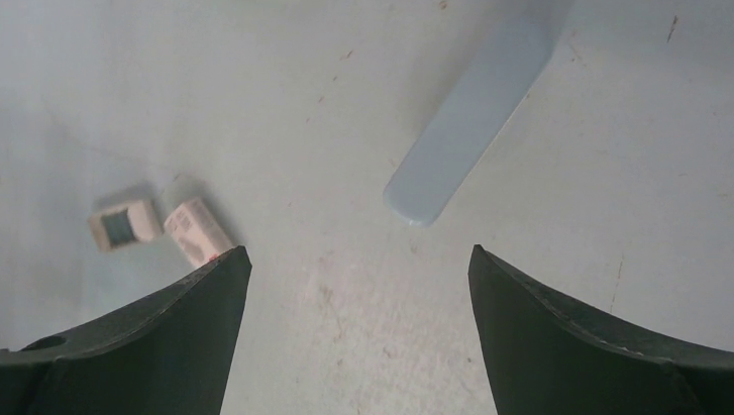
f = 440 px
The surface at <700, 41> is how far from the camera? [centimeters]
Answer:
Around 19 cm
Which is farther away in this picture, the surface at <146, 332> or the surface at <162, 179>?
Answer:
The surface at <162, 179>
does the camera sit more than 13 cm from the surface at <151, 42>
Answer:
Yes
